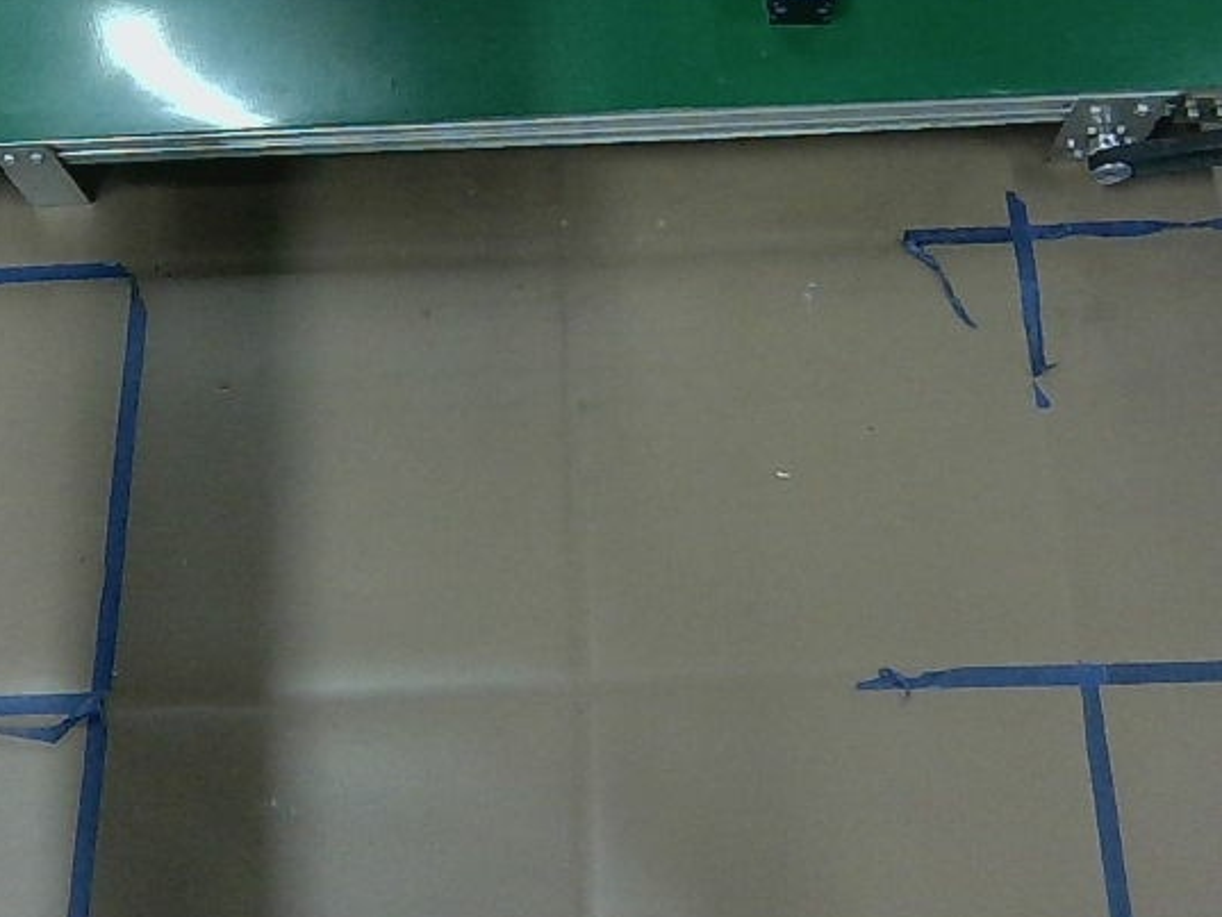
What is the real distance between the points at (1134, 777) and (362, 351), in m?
0.442
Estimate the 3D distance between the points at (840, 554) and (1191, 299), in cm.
24.3
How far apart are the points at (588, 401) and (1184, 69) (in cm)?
35.8
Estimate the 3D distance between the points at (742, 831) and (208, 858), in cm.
25.7
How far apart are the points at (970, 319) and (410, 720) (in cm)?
36.2
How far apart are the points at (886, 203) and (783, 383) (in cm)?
12.3
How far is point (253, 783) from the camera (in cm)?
77.8
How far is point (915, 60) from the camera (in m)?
0.841
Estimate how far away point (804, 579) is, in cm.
80.4
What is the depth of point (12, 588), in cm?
82.6
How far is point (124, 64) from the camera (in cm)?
87.0
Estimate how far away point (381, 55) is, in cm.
86.5
